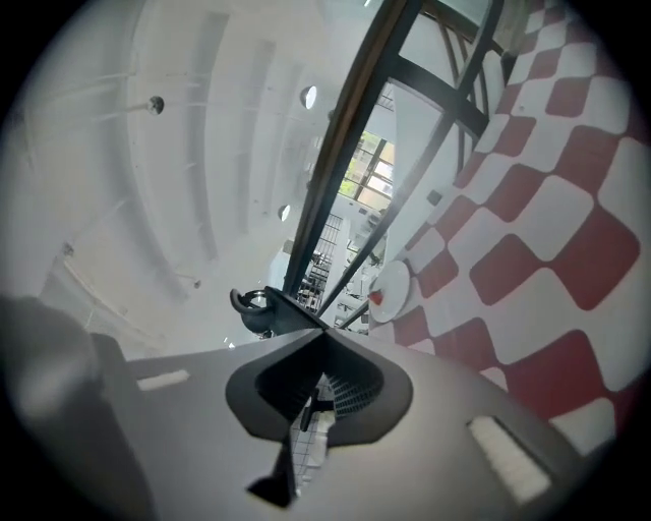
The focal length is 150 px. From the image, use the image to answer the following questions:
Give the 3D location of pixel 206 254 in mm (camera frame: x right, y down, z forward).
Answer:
(-3410, -114, 3773)

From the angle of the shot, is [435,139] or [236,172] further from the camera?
[236,172]

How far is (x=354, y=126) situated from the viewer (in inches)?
11.88

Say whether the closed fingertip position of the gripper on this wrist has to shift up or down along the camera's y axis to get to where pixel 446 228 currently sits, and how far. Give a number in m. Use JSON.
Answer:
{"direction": "up", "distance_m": 0.116}

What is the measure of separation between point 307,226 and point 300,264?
0.18 metres

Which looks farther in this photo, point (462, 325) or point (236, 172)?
point (236, 172)

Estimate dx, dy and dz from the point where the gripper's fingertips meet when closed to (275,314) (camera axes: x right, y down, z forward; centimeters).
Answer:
(-20.9, 18.2, 50.3)

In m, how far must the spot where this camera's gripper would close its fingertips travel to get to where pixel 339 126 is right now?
0.42

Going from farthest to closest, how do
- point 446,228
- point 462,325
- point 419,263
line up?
point 419,263
point 446,228
point 462,325

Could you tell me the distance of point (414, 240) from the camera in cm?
37.5

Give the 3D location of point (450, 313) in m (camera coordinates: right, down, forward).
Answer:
(0.196, 0.087, 0.200)

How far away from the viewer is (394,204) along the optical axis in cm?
43.1

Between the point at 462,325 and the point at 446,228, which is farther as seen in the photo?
the point at 446,228

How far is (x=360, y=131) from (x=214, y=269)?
4.93m

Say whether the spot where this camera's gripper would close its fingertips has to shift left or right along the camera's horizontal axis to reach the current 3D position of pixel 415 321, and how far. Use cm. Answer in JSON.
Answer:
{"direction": "right", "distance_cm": 18.2}

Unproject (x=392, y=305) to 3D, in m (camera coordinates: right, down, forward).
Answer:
(0.166, 0.119, 0.366)

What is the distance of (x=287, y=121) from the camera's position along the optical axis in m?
3.79

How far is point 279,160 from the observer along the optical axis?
469.4 cm

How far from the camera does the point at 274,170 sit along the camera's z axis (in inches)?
188.14

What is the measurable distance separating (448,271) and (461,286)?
0.04 metres

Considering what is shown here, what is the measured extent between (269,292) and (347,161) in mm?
471

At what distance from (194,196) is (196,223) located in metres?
0.68

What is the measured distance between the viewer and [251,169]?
3.97 meters

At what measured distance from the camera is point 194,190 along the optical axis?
2662 millimetres

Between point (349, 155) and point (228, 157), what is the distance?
14.103ft

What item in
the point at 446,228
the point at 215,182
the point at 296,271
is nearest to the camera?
the point at 446,228

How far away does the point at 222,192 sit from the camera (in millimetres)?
3457
